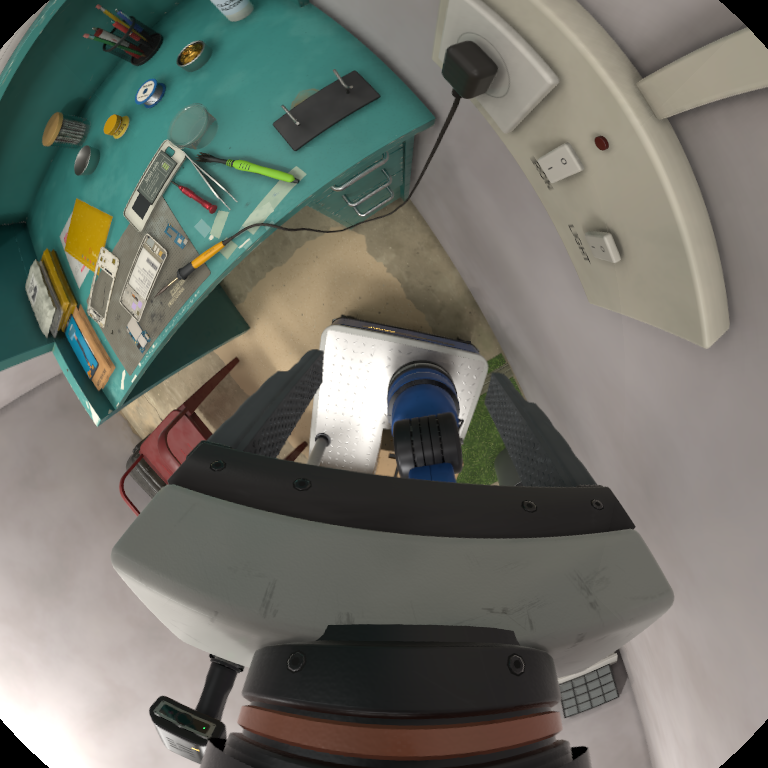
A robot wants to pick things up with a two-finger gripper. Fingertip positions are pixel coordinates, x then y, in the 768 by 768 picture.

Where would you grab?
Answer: [[91, 177], [98, 145]]

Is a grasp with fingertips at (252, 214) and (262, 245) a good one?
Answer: No

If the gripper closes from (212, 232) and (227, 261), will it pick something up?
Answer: Yes

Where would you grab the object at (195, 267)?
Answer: [[204, 239], [214, 269]]

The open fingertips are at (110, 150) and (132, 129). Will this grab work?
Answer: No

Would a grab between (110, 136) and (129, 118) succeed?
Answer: Yes

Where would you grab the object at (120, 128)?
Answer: [[109, 138], [131, 117]]

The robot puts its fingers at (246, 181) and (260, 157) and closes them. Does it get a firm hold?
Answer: Yes

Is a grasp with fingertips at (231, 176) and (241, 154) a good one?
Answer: Yes

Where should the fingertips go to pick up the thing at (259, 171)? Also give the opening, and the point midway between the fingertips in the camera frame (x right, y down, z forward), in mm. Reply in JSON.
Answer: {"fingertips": [[240, 178], [250, 155]], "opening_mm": 37, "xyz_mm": [-193, -303, 323]}

